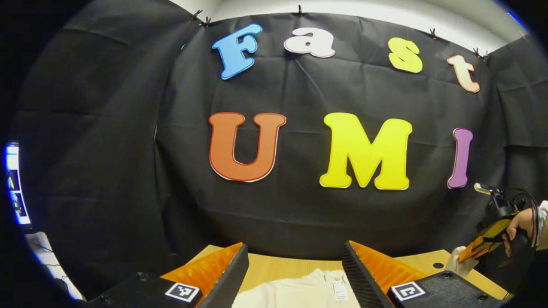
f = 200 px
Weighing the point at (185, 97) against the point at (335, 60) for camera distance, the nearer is the point at (335, 60).
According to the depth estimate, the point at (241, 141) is 68.5 cm from the camera.
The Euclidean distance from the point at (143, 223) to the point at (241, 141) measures 59.5 cm.
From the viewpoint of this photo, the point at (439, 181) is 51.8 cm away.
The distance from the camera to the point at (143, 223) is 63.4 cm.
